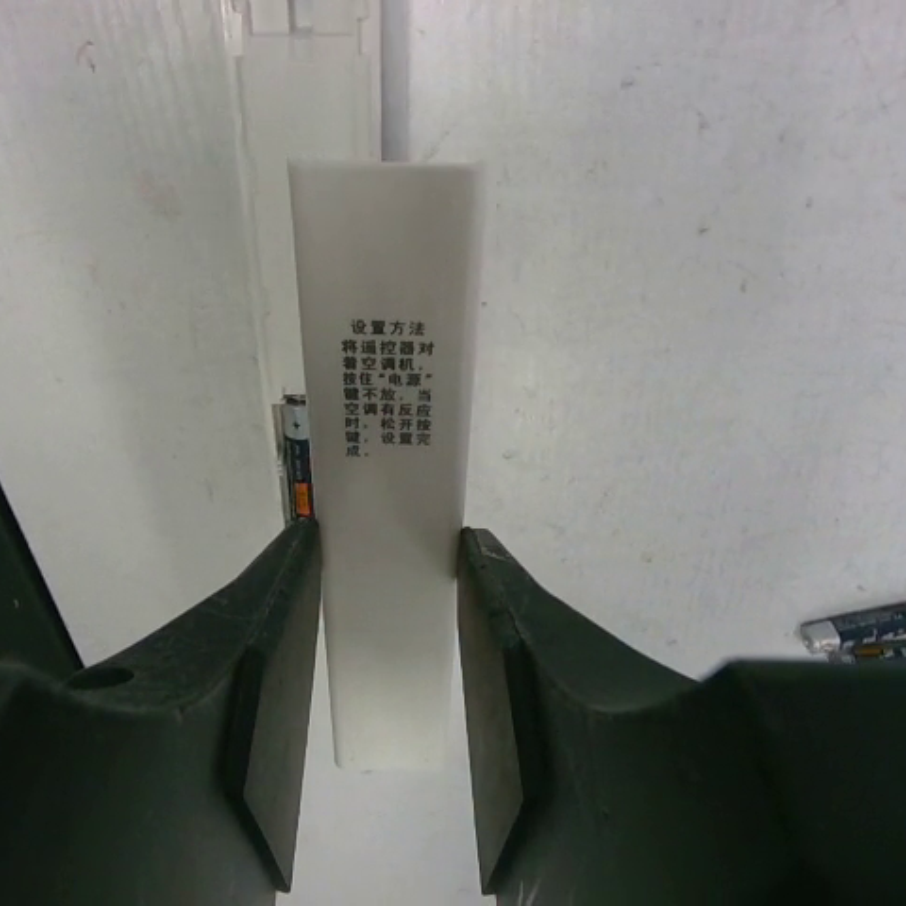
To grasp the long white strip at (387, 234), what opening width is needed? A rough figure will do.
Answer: Approximately 3 centimeters
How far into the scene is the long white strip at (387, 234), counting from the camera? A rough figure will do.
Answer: Approximately 11 centimeters
